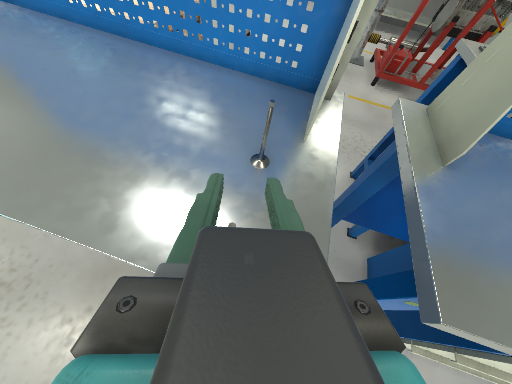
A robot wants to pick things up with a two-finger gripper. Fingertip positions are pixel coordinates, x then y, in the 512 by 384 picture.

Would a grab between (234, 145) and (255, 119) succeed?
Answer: No

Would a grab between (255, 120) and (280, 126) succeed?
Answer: Yes

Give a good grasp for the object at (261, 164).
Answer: [[257, 121], [278, 126]]

